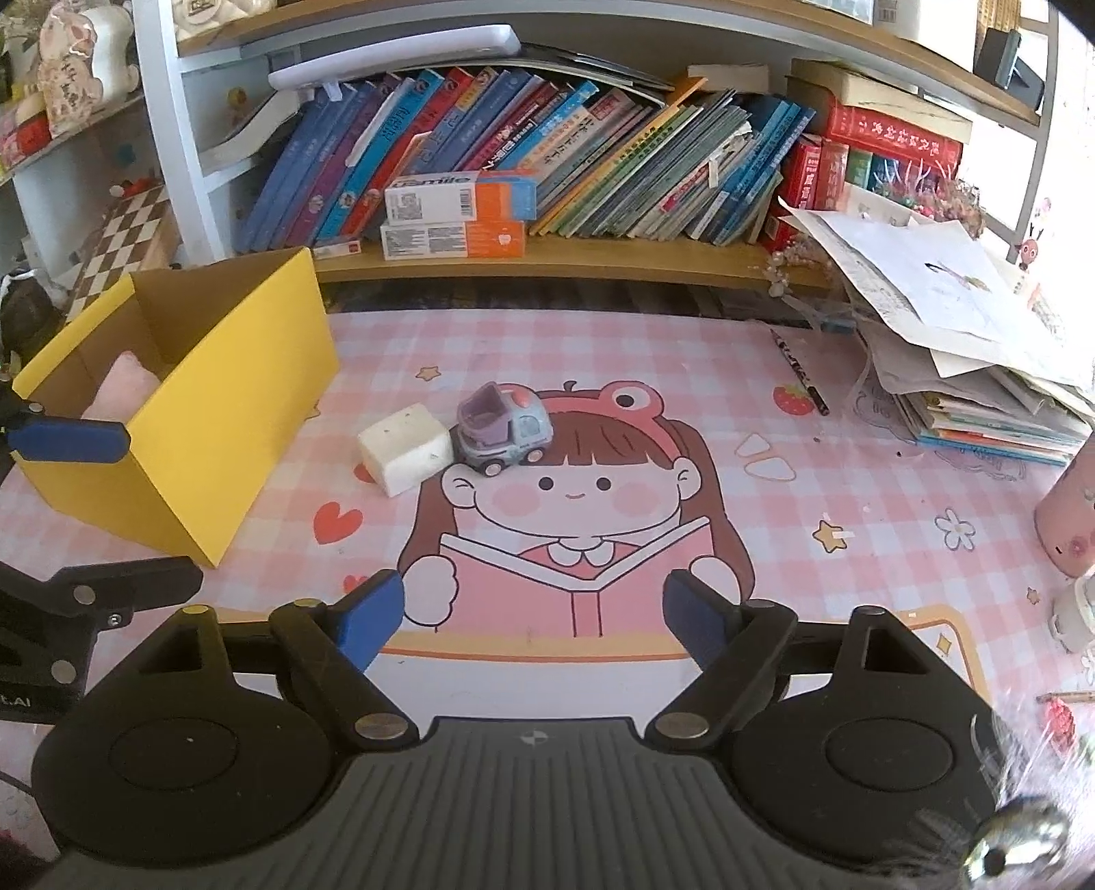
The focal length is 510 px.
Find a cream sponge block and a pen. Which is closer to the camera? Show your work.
Cream sponge block: pixel (406, 447), depth ≈ 31.3 cm
Pen: pixel (799, 370), depth ≈ 40.6 cm
Depths: 31.3 < 40.6
Answer: cream sponge block
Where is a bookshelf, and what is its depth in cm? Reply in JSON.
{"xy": [548, 254], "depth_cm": 48.5}
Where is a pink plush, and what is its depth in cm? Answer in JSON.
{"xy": [125, 385], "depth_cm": 30.5}
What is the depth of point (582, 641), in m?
0.252
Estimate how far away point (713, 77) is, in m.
0.416
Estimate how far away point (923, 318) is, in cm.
25.3
